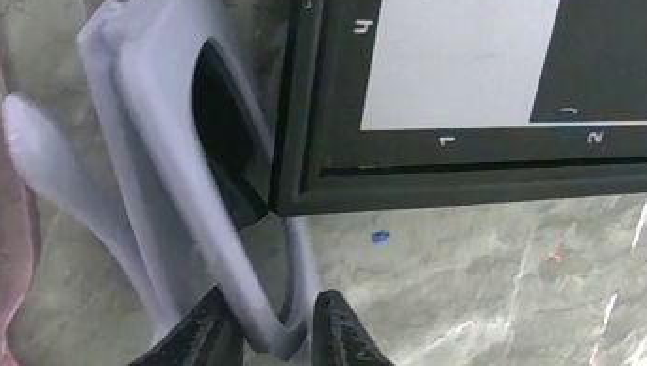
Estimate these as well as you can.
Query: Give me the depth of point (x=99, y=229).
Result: About 14.6 cm.
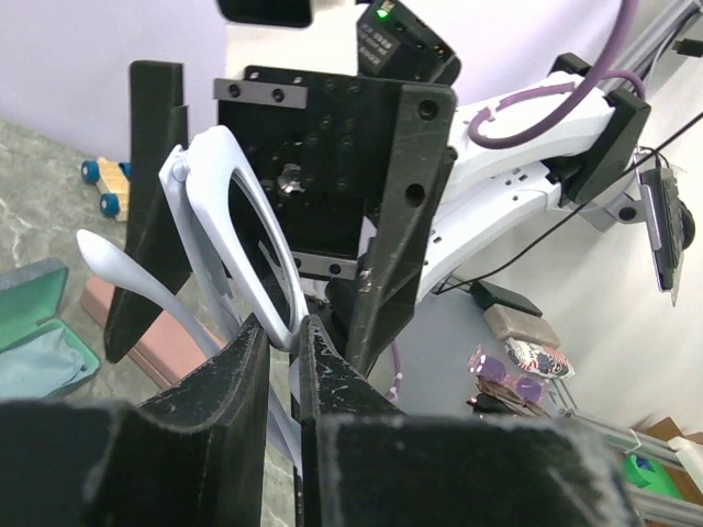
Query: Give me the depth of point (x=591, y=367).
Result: About 148.1 cm.
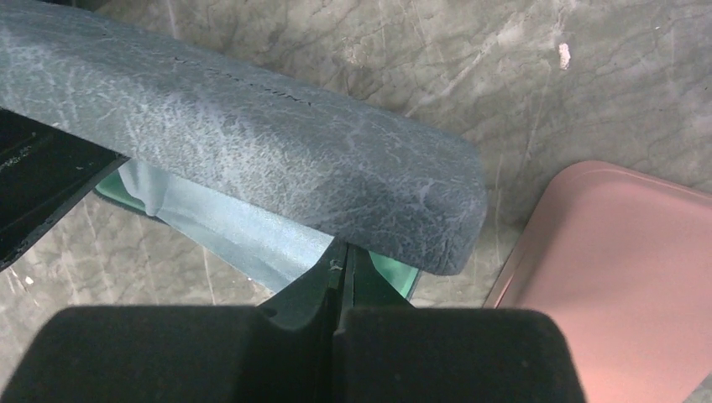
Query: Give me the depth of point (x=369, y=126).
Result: About 9.7 cm.
